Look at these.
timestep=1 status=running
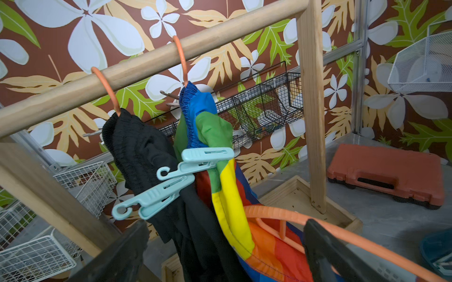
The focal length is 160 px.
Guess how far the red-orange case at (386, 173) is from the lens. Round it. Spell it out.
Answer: fifty-one centimetres
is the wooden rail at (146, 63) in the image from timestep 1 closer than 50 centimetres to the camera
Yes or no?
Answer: yes
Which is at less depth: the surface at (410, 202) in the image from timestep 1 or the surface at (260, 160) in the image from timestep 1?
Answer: the surface at (410, 202) in the image from timestep 1
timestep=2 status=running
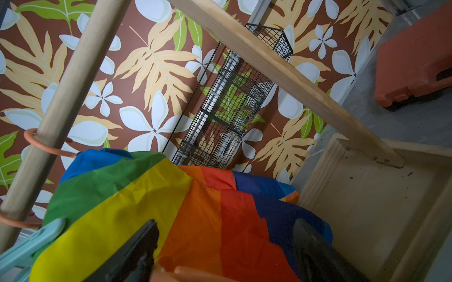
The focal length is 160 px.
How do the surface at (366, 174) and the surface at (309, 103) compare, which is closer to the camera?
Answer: the surface at (309, 103)
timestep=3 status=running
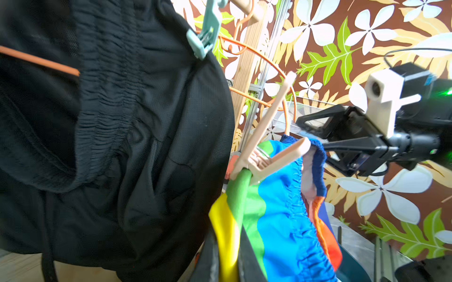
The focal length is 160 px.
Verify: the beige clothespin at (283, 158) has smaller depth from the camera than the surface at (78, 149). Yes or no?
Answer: yes
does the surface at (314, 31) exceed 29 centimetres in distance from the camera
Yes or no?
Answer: yes
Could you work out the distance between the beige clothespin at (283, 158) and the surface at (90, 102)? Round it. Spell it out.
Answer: sixteen centimetres
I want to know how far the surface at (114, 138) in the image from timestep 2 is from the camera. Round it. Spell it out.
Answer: forty-nine centimetres
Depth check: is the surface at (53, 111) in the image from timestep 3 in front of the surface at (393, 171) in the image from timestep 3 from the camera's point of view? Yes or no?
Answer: yes
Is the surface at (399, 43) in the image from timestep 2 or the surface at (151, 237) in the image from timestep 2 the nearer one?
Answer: the surface at (151, 237) in the image from timestep 2
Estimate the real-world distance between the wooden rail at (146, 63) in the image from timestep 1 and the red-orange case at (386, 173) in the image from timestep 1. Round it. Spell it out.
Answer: seventy-two centimetres
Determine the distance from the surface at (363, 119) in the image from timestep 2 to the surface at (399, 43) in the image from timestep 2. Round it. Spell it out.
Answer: eighteen centimetres
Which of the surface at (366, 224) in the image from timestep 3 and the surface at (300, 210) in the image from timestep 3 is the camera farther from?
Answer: the surface at (366, 224) in the image from timestep 3
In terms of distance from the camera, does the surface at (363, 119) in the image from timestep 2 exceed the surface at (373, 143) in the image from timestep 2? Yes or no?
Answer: yes
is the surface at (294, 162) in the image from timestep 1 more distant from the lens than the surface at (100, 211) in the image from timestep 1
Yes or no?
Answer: yes
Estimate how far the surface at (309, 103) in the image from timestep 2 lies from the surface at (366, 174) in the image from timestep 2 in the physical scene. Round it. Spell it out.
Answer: twenty-three centimetres
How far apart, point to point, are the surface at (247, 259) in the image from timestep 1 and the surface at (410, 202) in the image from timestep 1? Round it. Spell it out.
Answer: sixty-two centimetres
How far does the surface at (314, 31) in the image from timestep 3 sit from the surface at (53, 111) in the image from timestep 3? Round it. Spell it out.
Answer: ninety-one centimetres
